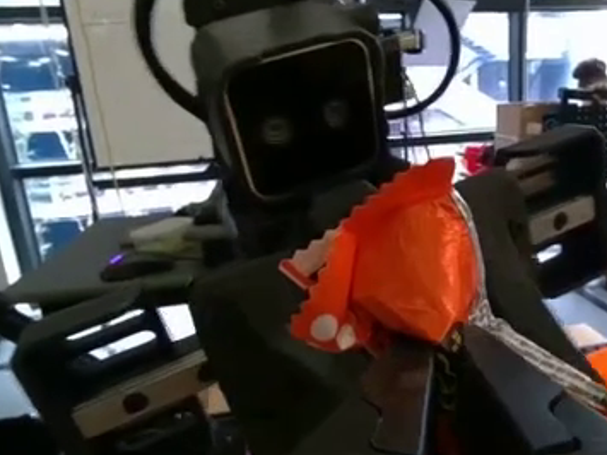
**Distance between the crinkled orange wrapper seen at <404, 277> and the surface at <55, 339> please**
Roughly 0.10 meters.

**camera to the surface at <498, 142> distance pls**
Roughly 2.62 meters.

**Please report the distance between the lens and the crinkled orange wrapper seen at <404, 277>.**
Roughly 0.09 meters.

